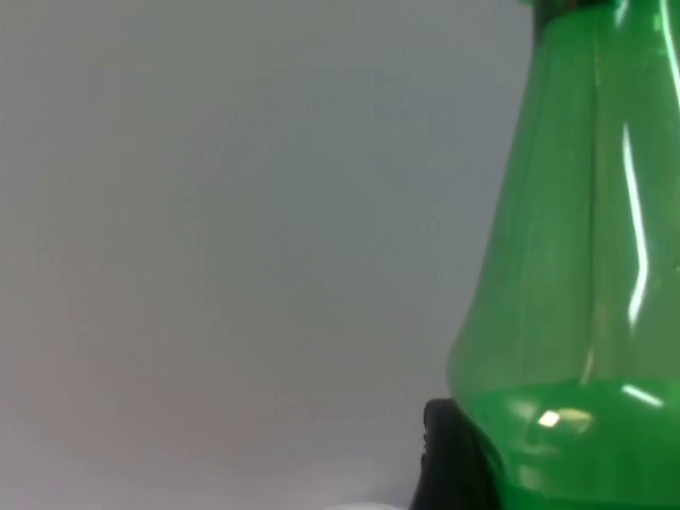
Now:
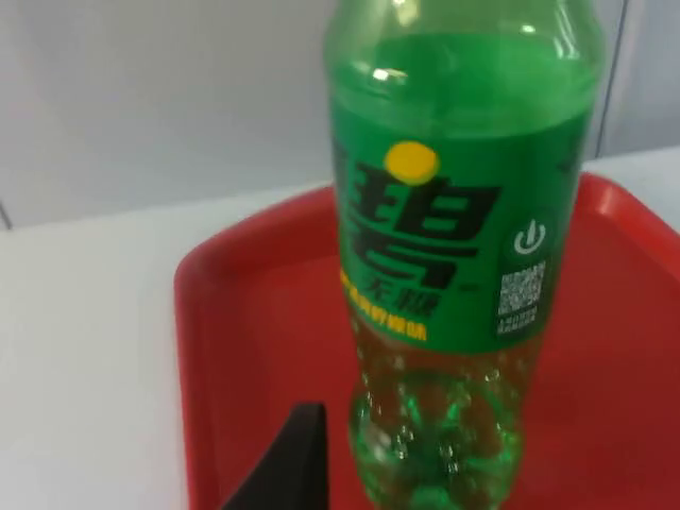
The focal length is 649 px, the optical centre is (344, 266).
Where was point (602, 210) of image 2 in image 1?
out of view
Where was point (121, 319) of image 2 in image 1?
out of view
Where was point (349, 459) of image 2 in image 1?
out of view
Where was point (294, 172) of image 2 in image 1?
out of view
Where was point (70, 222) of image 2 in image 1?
out of view
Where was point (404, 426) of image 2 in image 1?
out of view
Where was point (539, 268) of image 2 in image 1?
out of view
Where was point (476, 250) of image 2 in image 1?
out of view
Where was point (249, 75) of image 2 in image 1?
[105, 429]
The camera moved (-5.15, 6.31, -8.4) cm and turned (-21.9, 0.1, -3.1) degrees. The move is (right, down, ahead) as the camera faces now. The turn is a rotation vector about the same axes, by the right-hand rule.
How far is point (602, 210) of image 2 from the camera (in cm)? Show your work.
Same point in image 1: out of view, so can't triangulate
Depth ≈ 36.8 cm
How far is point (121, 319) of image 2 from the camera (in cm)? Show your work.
Same point in image 1: out of view, so can't triangulate
Depth ≈ 32.3 cm
